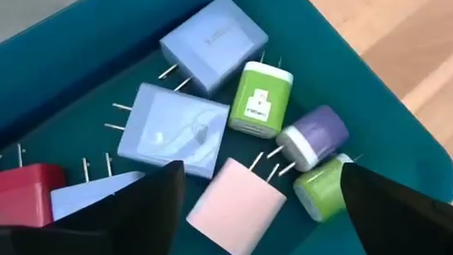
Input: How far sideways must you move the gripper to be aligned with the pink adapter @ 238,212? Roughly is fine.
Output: Left 1 centimeter
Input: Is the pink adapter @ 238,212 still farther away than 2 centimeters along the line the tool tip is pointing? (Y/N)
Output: Y
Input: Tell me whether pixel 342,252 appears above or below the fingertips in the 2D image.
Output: Below
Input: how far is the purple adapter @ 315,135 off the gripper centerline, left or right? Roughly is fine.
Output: Right 4 centimeters
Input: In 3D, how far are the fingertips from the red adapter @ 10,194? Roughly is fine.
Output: 14 centimeters
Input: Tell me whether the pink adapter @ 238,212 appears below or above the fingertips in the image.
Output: Below
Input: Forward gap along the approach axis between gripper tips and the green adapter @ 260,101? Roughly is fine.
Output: 7 centimeters
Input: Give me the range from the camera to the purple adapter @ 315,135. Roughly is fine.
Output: 17 centimeters
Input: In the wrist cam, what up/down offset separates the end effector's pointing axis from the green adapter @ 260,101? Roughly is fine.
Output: Up 1 centimeter
